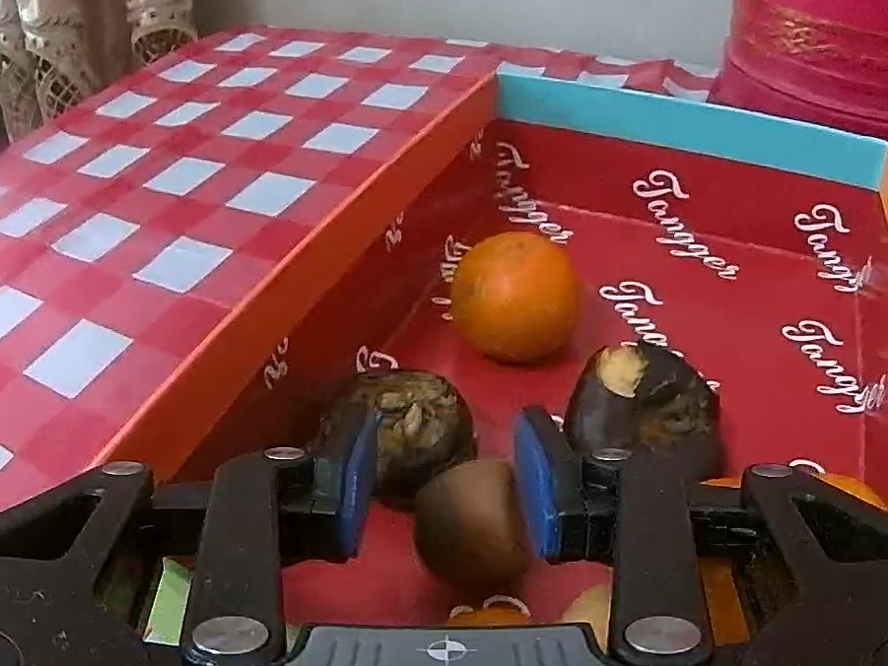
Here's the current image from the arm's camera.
Input: Tell me the width of the orange fruit at pixel (515, 287) in the real world.
1: 39 mm
2: 8 mm
3: 14 mm
4: 23 mm
Output: 1
Input: the depth at the small brownish fruit at pixel (472, 540)?
1: 105 mm
2: 152 mm
Output: 2
